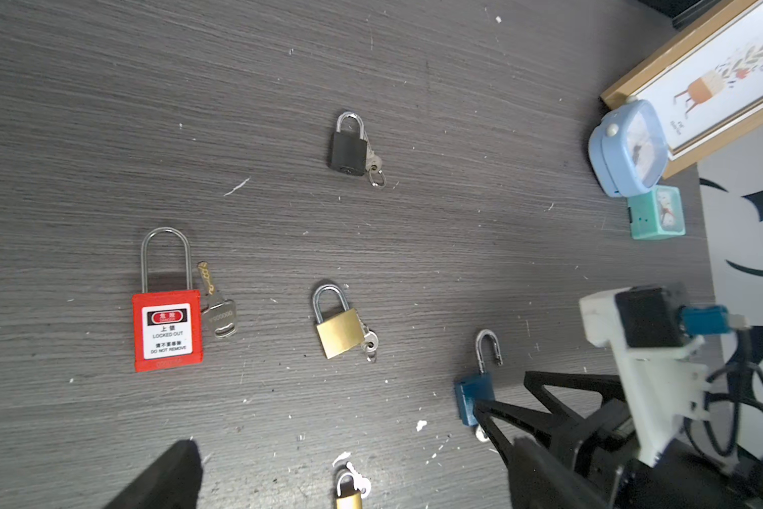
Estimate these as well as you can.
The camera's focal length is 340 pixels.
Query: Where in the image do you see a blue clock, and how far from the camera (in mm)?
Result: (624, 150), 382 millimetres
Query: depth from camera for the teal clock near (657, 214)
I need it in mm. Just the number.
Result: 419
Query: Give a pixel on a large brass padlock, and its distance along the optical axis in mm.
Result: (339, 332), 269 millimetres
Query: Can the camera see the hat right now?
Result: No.
